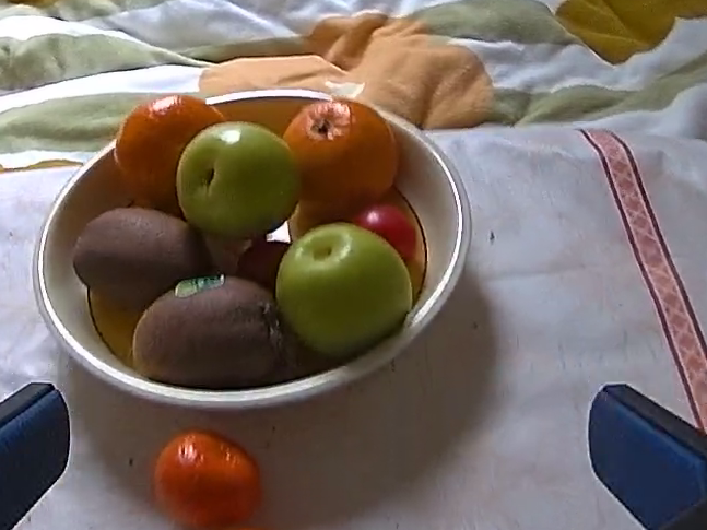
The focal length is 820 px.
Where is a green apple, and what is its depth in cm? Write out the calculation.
Position in the image: (343, 289)
Edges: (287, 324), (395, 250)
Size in pixels = sqrt((395 - 287)**2 + (324 - 250)**2) = 131 px
True size ~ 5.1 cm
Distance from the camera = focal length * true size / size in pixels = 820 * 5.1 / 131 = 31.9 cm
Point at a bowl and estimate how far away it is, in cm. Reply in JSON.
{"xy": [428, 180], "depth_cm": 39.3}
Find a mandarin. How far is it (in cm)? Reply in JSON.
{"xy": [155, 130], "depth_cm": 39.0}
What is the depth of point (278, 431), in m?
0.33
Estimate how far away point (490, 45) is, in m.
0.81
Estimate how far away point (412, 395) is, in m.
0.33
